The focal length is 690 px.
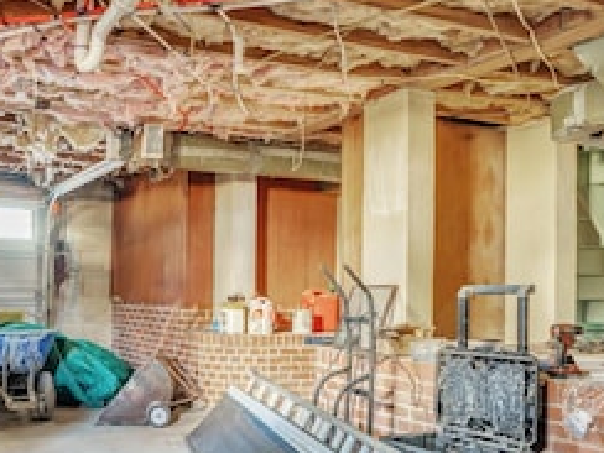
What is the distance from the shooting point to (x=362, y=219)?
523 cm

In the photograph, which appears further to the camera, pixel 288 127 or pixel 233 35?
pixel 288 127

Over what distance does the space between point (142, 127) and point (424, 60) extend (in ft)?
8.22

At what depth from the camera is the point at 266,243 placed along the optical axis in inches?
274

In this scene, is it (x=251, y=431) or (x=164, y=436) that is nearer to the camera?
(x=251, y=431)

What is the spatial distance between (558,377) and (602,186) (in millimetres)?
3476

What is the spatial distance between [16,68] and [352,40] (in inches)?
80.2

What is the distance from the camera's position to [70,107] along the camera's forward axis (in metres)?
5.22

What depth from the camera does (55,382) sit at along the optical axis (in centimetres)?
635

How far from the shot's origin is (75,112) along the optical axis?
211 inches

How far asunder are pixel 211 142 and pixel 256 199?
0.94m

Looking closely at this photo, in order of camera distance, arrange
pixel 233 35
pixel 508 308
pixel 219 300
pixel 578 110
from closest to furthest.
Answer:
1. pixel 233 35
2. pixel 578 110
3. pixel 508 308
4. pixel 219 300

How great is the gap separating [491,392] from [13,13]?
3.00 m

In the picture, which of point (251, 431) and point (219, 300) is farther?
point (219, 300)

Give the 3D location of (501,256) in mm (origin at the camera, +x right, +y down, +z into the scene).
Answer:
(1523, 268, 5730)

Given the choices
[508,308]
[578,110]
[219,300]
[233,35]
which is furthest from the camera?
[219,300]

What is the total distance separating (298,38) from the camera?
3897 mm

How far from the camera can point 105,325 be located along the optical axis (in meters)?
8.74

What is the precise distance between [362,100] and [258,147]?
141 cm

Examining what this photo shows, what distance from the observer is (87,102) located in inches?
200

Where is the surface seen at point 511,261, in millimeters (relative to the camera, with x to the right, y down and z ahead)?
(1588, 305, 5692)

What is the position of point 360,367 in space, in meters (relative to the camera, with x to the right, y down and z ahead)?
(0.37, 0.99, 4.76)

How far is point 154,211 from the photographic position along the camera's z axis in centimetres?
762
